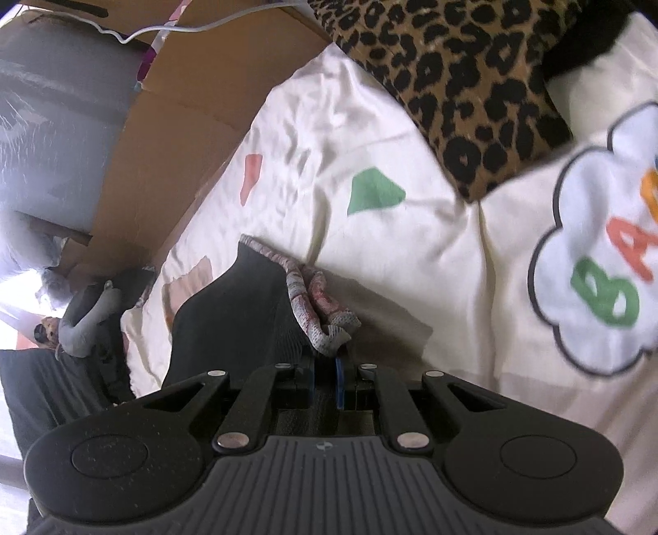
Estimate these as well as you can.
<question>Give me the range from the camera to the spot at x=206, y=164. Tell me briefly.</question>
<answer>Close to 21.8 in.</answer>
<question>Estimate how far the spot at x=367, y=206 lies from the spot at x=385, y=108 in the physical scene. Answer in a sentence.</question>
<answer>It's about 3.7 in.</answer>
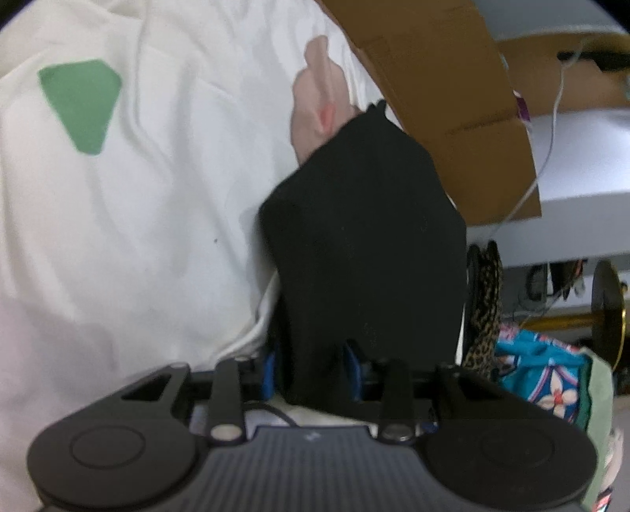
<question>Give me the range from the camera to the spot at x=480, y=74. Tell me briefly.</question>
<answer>Close to 12.7 in.</answer>
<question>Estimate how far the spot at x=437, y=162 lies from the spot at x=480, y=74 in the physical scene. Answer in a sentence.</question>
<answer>It's about 7.6 in.</answer>
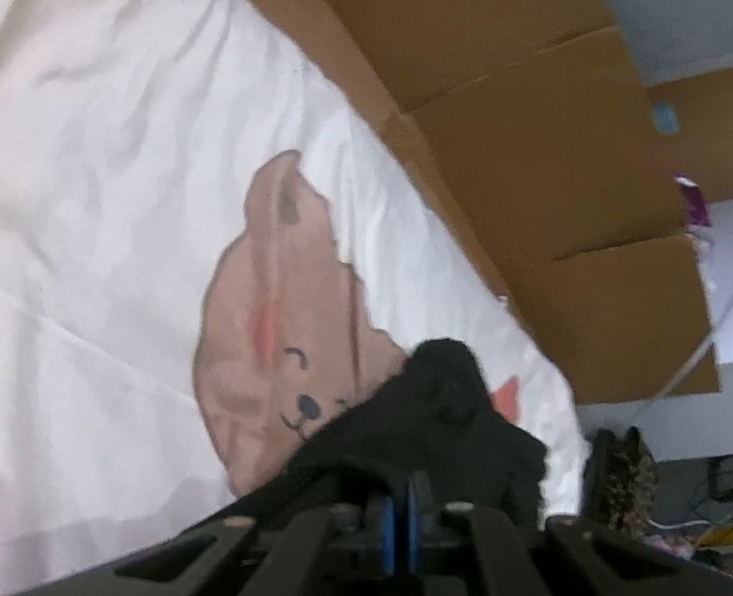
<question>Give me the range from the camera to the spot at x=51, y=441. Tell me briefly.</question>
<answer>Close to 5.7 in.</answer>
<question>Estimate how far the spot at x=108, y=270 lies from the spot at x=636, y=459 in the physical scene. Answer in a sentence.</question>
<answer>It's about 23.1 in.</answer>
